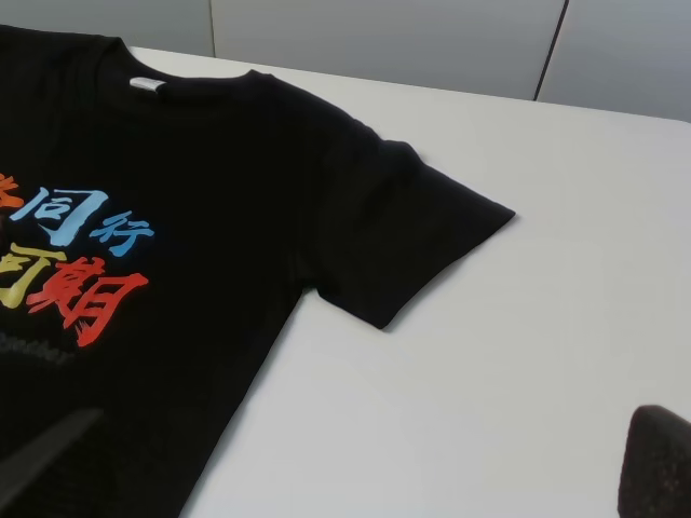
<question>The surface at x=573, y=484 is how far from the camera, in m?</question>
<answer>Roughly 0.386 metres from the viewpoint.</answer>
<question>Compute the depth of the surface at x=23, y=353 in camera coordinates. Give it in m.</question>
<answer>About 0.400 metres from the camera.</answer>
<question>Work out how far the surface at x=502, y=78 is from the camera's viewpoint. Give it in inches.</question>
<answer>Estimated at 30.7 inches.</answer>
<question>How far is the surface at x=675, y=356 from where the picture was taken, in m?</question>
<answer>That's 0.460 metres.</answer>
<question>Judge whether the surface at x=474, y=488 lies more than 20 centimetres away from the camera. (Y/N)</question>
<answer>Y</answer>
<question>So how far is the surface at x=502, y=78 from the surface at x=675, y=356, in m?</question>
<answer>I get 0.427 metres.</answer>
